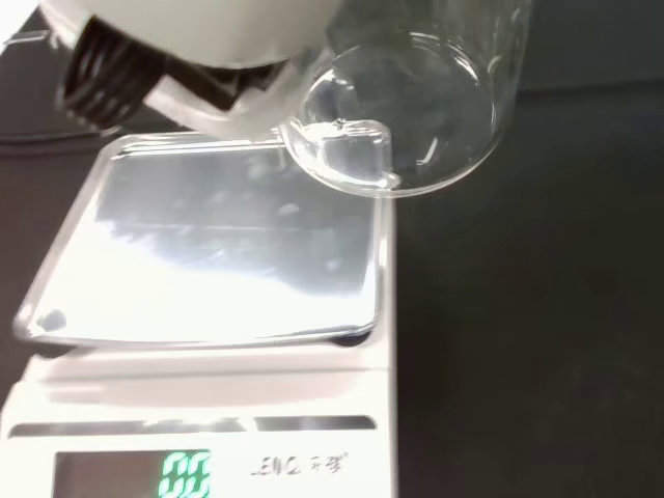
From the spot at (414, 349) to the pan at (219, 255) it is 11.6cm.
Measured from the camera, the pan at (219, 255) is 34.5cm away.
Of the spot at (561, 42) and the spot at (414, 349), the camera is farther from the spot at (561, 42).
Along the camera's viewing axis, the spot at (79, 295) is 33.5cm out.
